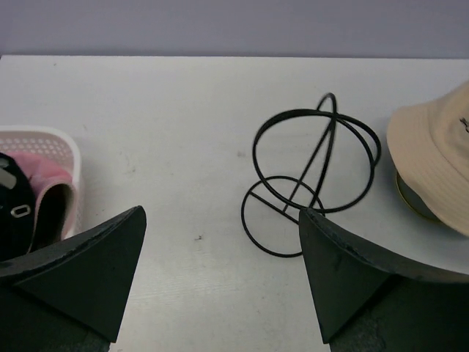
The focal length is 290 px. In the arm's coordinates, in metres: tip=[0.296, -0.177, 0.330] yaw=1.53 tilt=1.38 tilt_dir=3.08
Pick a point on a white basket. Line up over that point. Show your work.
White basket: pixel (49, 142)
Spot straight below the gripper: (211, 291)
Error right in the picture ≈ -0.254 m
Error up in the picture ≈ 0.194 m
Picture right, in the arm's axes = (cos(yaw), sin(yaw)) = (cos(1.53), sin(1.53)) = (0.041, 0.999)
Picture up, in the arm's axes = (-sin(yaw), cos(yaw)) = (-0.999, 0.041)
Move = error right · picture right + error up · picture up = -0.254 · (0.041, 0.999) + 0.194 · (-0.999, 0.041) = (-0.204, -0.246) m
Goal = tip + move = (0.296, -0.177) + (-0.204, -0.246) = (0.092, -0.423) m
Distance to move = √((-0.204)² + (-0.246)²) = 0.320 m
Lined up before moving (within 0.02 m)? 0.320 ≥ 0.02, so no
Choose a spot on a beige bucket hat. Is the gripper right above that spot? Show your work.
Beige bucket hat: pixel (429, 132)
Spot straight below the gripper: (211, 291)
Error right in the picture ≈ 0.310 m
Error up in the picture ≈ 0.210 m
Picture right, in the arm's axes = (cos(yaw), sin(yaw)) = (cos(1.53), sin(1.53)) = (0.041, 0.999)
Picture up, in the arm's axes = (-sin(yaw), cos(yaw)) = (-0.999, 0.041)
Move = error right · picture right + error up · picture up = 0.310 · (0.041, 0.999) + 0.210 · (-0.999, 0.041) = (-0.197, 0.318) m
Goal = tip + move = (0.296, -0.177) + (-0.197, 0.318) = (0.099, 0.141) m
Distance to move = √((-0.197)² + 0.318²) = 0.374 m
Lined up (within 0.02 m)? 0.374 ≥ 0.02, so no
